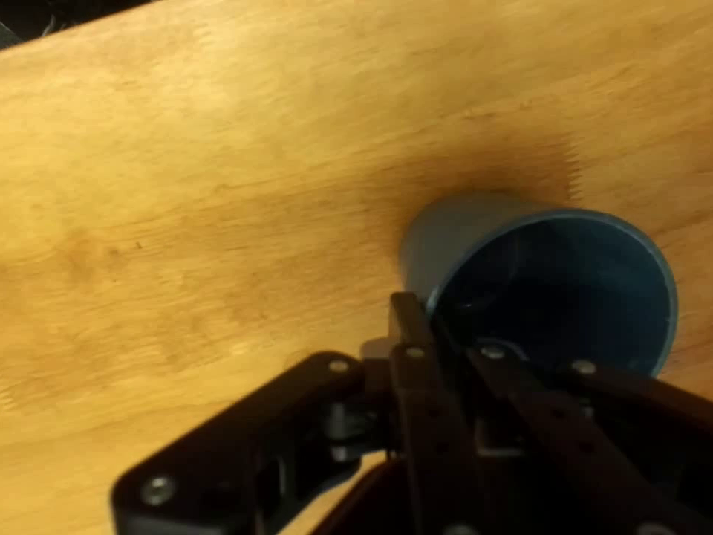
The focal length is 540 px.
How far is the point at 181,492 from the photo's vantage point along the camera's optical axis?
83 mm

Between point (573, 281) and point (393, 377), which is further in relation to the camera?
point (573, 281)

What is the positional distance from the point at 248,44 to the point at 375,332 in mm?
133

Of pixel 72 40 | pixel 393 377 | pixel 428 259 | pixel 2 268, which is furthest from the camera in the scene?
pixel 2 268

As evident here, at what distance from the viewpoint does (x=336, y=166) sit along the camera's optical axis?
225mm

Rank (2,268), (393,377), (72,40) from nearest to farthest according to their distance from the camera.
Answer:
(393,377), (72,40), (2,268)

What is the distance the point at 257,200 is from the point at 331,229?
34mm

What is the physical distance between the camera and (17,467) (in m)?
0.250

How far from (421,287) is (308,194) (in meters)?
0.080

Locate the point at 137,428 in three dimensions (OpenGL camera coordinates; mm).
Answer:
(-103, -76, -251)

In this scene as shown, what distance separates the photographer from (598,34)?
0.722 feet

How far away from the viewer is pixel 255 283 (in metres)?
0.237

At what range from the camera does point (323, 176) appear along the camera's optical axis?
0.225 metres

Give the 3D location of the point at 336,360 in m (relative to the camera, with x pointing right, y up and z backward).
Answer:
(-0.004, -0.020, -0.120)

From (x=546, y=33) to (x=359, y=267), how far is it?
0.118 metres

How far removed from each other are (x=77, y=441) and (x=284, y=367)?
105mm

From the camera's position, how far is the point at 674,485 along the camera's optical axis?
0.107 metres

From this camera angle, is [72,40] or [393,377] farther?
[72,40]

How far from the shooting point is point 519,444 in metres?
0.100

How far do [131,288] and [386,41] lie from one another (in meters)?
0.146

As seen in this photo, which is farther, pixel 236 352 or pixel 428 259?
pixel 236 352

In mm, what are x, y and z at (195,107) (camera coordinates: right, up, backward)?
(-63, 63, -211)

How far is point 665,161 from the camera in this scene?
24.1cm
